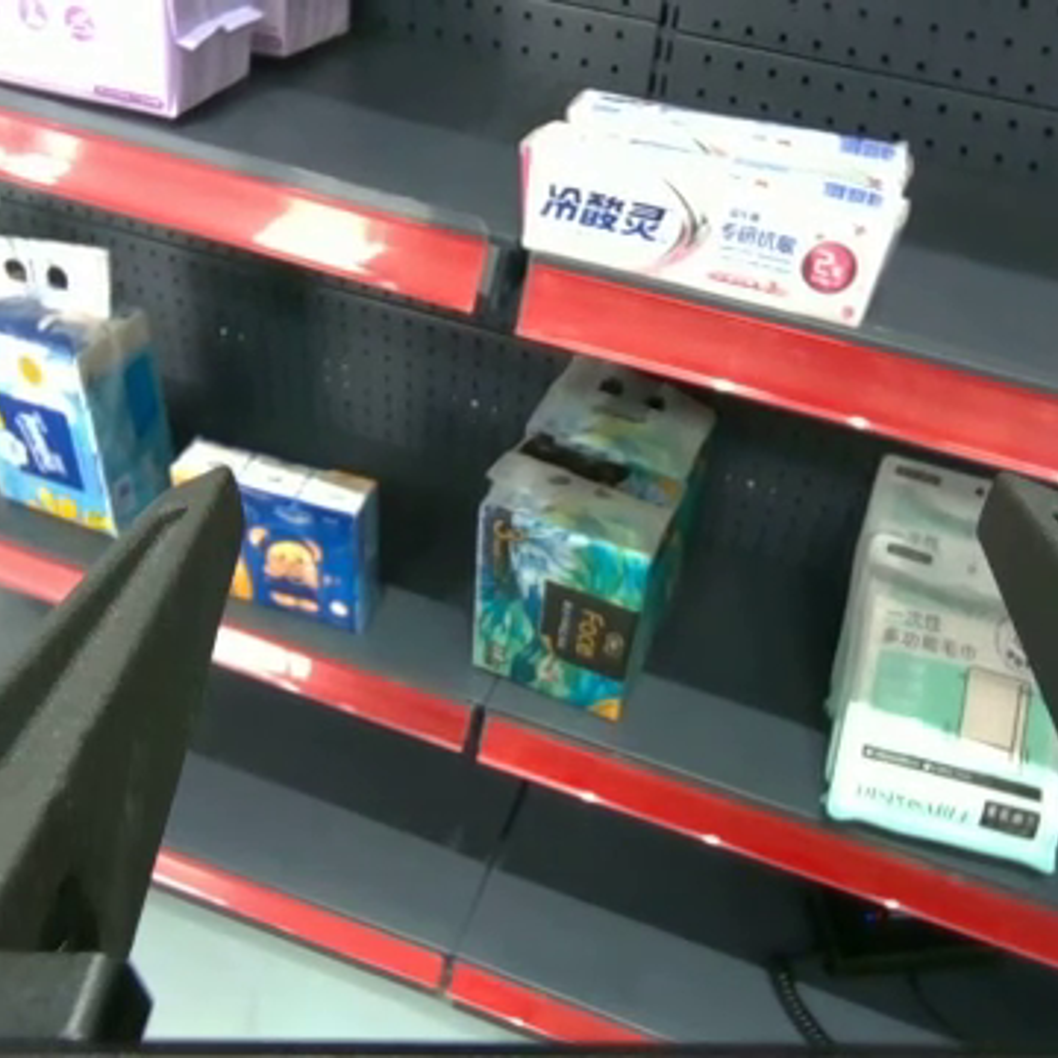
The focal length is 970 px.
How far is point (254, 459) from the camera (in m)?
0.76
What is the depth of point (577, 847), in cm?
109.3
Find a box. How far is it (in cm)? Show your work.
Location: (60, 380)
Opposite edges: (43, 308), (86, 524)
Size in the image = √((86 - 43)² + (524 - 308)²) = 220 px
Real size ≈ 18.8 cm
Distance from the camera = focal length · real size / size in the image = 970 · 18.8 / 220 = 82.9 cm
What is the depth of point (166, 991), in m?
1.05
